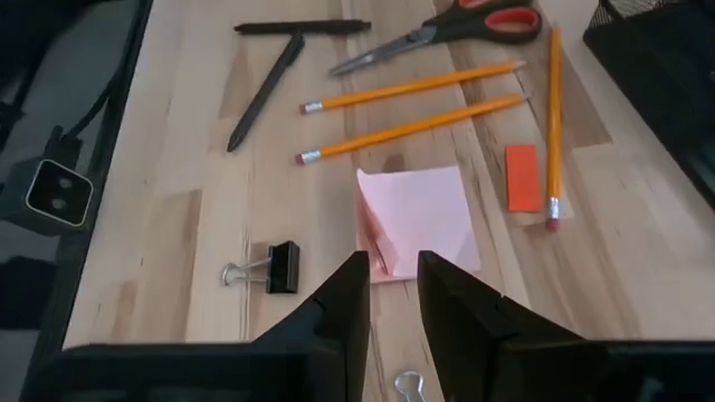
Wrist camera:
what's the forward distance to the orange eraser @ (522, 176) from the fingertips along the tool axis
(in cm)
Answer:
14.0 centimeters.
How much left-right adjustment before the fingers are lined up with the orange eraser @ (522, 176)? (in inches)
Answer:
3.8 inches right.
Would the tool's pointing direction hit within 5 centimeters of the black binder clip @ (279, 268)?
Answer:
No.
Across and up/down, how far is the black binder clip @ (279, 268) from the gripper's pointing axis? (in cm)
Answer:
6.7 centimeters left and 7.1 centimeters down.
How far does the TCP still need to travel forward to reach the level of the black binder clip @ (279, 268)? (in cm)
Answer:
11.4 centimeters.
